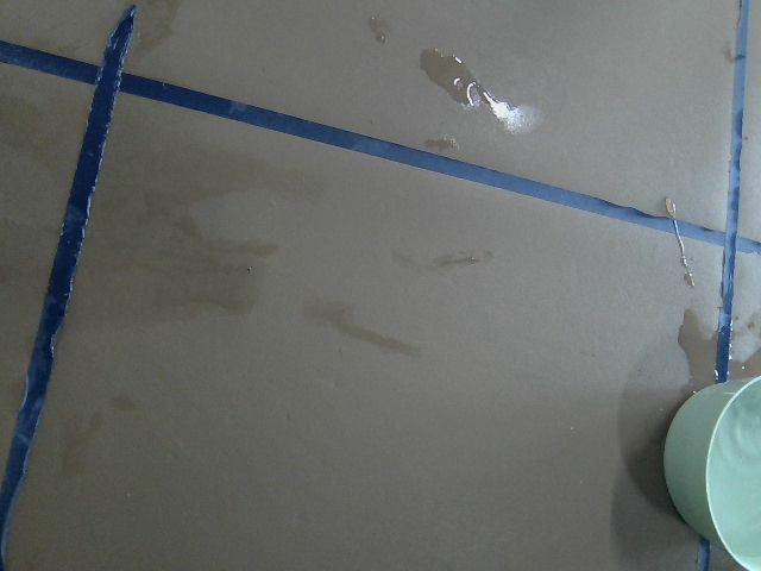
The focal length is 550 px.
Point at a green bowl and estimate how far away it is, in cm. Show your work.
Pixel: (698, 437)
Edges: (712, 386), (712, 540)
Apparent size = 540 − 386 = 154 px
True size ≈ 8.9 cm
Distance from the camera = focal length × true size / apparent size = 550 × 8.9 / 154 = 31.8 cm
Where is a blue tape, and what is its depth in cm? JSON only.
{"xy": [107, 80], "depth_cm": 27.2}
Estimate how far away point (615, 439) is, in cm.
34.0
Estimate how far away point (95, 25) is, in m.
0.272
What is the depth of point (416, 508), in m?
0.301
